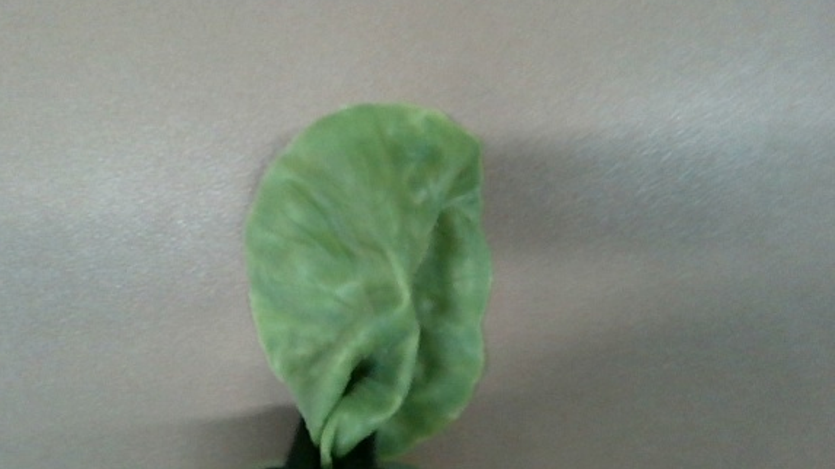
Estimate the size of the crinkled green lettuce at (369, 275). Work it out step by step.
Real size ≈ 9.1 cm
Edges: (354, 107), (386, 457)
Apparent size = √((386 − 354)² + (457 − 107)²) = 351 px
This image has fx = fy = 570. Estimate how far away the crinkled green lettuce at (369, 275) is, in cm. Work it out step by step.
Distance = focal length × real size / apparent size = 570 × 9.1 / 351 = 14.8 cm
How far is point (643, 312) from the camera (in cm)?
15.5
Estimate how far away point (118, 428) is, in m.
0.16
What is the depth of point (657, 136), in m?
0.15
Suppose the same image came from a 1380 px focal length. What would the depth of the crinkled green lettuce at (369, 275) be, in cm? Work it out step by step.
Distance = focal length × real size / apparent size = 1380 × 9.1 / 351 = 35.8 cm
